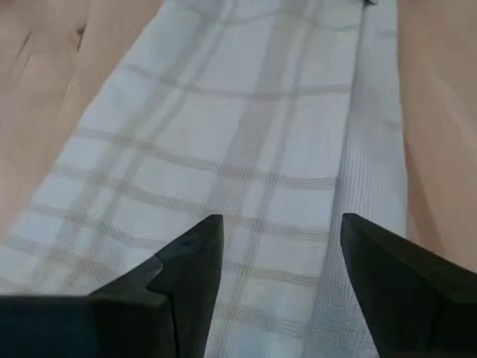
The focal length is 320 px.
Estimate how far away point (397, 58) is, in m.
0.225
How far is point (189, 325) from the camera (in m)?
0.068
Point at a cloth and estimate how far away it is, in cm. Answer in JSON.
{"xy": [225, 117], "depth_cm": 21.0}
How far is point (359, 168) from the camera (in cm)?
17.9
